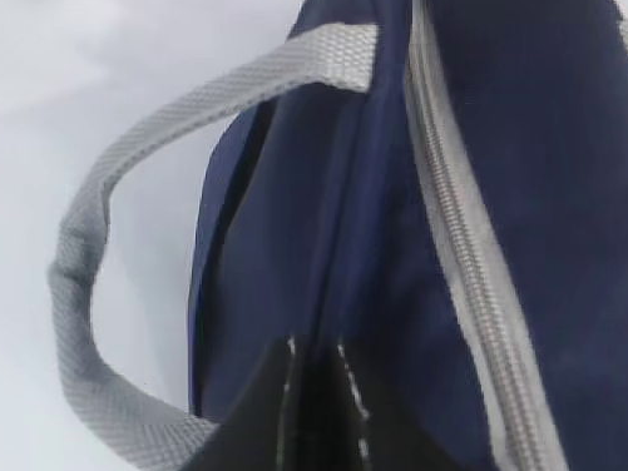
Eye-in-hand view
What's the range from the camera to the surface at <162, 88>?
38.0 cm
Any idea how far the surface at <60, 401> is from the surface at <123, 356>?
3.8 cm
What depth would a depth sensor at the camera report for the surface at <93, 327>?
33.2 cm
Give me the direct distance from the surface at <109, 317> to the surface at <93, 327>.
1.0 cm
depth from camera for the surface at <39, 110>
37.2 cm
